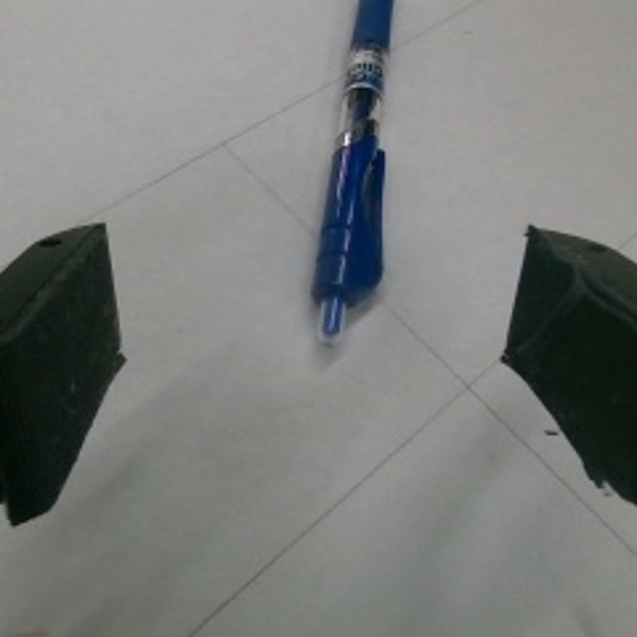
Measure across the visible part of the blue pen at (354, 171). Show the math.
True size: about 1.3 cm
Edges: (332, 169), (382, 174)
Size in the image = sqrt((382 - 332)^2 + (174 - 169)^2) = 50 px
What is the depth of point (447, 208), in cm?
15.5
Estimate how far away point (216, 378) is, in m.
0.130
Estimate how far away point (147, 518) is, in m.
0.116
